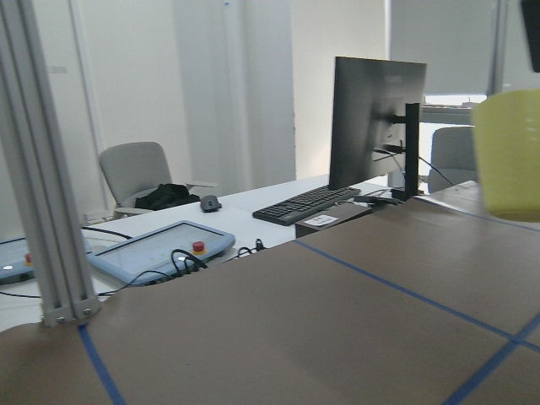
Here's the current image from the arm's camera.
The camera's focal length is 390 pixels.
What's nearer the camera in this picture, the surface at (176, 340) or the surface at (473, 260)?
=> Comparing the surface at (176, 340) and the surface at (473, 260), the smaller distance from the camera belongs to the surface at (176, 340).
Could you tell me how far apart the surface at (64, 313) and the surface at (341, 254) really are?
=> From the surface at (64, 313) to the surface at (341, 254) it is 437 mm.
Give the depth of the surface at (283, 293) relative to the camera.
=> Along the camera's viewing axis, the surface at (283, 293) is 571 mm out.
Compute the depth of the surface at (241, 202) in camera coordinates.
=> The picture puts the surface at (241, 202) at a depth of 1332 mm.
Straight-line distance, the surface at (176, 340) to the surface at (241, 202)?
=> The real-world distance between the surface at (176, 340) and the surface at (241, 202) is approximately 875 mm.
